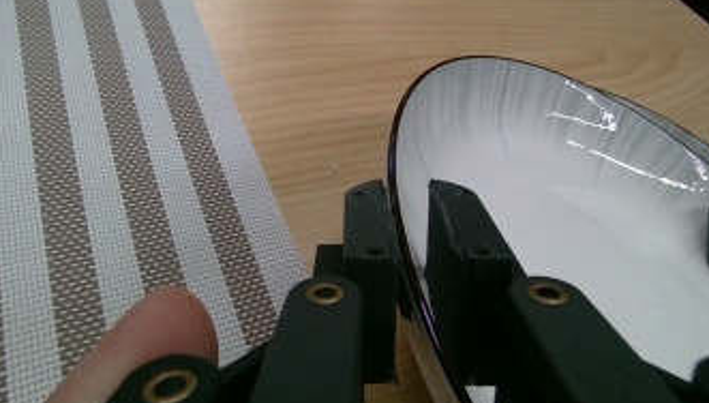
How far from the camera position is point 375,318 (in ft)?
0.256

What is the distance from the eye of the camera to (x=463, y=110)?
6.88 inches

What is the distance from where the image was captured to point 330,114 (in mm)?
206

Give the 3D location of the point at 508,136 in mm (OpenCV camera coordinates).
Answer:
(62, -26, 185)

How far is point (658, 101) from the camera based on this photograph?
30.6 cm

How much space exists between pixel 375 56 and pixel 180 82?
10.1 cm

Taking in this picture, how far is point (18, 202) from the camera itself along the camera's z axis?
0.143 m

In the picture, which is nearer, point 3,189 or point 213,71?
point 3,189

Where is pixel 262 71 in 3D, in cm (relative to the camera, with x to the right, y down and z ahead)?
(-4.1, -5.8, 21.0)

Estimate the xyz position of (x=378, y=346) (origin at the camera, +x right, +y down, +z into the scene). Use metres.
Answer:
(0.004, 0.024, 0.078)

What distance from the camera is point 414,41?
262mm

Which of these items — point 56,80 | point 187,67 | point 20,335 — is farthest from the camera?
point 187,67

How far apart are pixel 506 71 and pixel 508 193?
4.8cm

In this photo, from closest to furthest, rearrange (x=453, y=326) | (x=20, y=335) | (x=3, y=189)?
(x=453, y=326), (x=20, y=335), (x=3, y=189)

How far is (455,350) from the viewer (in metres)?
0.080

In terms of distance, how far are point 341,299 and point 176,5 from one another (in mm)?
202

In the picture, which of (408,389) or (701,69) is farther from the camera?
(701,69)

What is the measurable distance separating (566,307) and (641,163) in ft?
0.541

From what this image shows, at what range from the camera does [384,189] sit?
4.25 inches

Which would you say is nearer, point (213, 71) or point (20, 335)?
point (20, 335)

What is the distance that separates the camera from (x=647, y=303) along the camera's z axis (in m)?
0.171

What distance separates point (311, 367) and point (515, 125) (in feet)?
0.510

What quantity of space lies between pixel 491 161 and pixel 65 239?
14.8 centimetres
